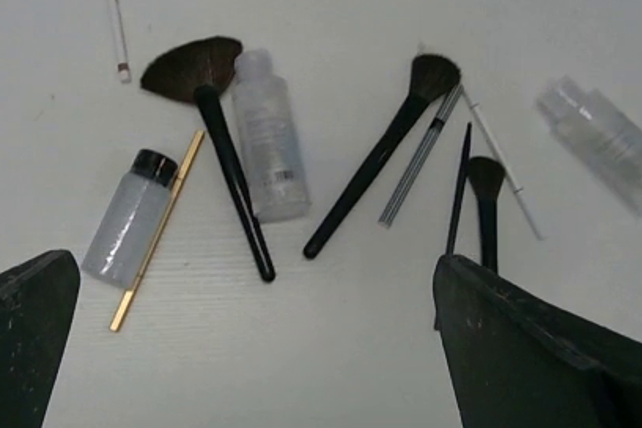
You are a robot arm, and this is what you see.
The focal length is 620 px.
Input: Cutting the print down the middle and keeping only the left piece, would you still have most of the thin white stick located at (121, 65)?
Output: yes
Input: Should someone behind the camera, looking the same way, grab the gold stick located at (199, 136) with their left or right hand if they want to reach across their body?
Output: right
